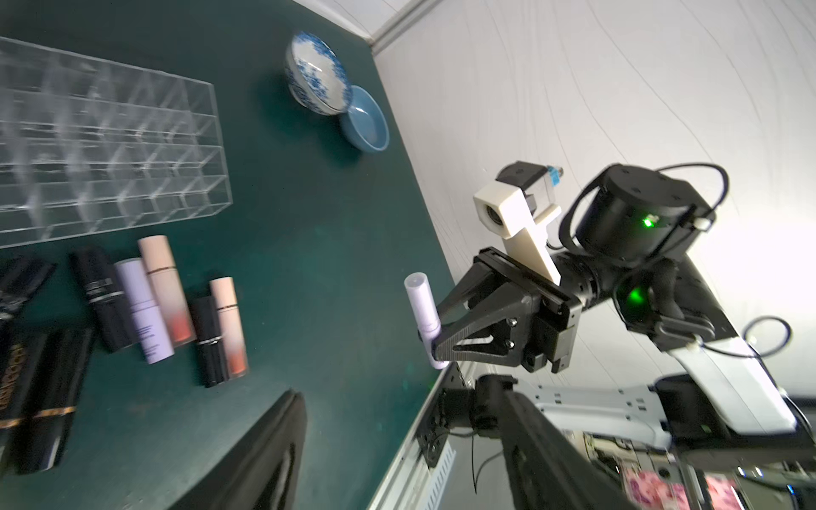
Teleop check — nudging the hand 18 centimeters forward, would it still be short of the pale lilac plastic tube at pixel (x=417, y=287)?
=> No.
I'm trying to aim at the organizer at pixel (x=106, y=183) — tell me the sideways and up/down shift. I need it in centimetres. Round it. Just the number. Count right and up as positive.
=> -25, 3
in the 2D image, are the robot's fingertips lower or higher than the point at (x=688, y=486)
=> Higher.
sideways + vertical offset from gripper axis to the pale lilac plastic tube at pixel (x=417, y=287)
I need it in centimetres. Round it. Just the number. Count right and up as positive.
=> 1, -2
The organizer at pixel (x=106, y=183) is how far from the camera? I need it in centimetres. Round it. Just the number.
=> 24
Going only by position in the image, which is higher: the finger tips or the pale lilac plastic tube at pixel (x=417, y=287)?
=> The pale lilac plastic tube at pixel (x=417, y=287).
